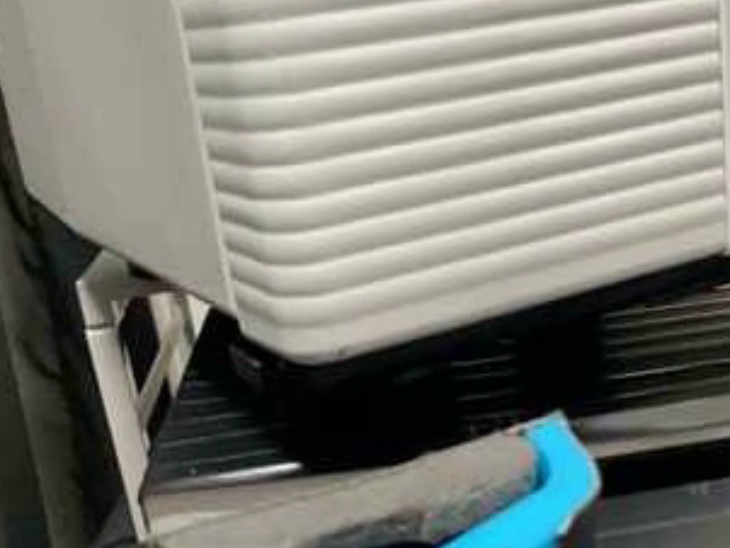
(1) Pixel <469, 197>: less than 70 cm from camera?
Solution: yes
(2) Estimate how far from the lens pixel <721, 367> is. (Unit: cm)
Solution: ~38.7 cm
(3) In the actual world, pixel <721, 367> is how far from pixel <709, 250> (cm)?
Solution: ~5.2 cm
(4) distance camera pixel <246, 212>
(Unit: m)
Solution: ~0.308 m
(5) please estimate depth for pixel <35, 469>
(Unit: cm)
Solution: ~100.9 cm
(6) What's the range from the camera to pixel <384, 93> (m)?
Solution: ~0.301 m
